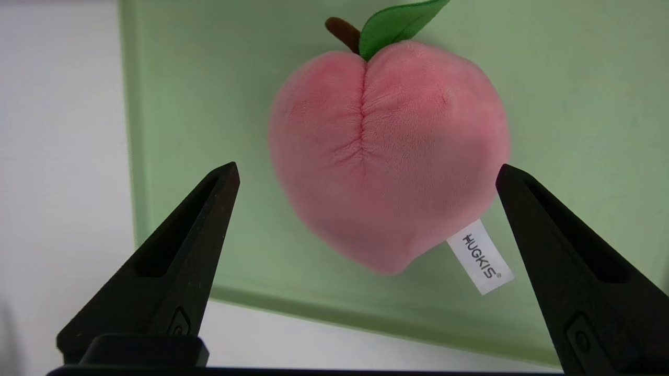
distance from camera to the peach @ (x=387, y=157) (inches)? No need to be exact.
About 6 inches.

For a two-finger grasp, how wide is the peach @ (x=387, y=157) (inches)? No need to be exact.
I'd estimate 4 inches.

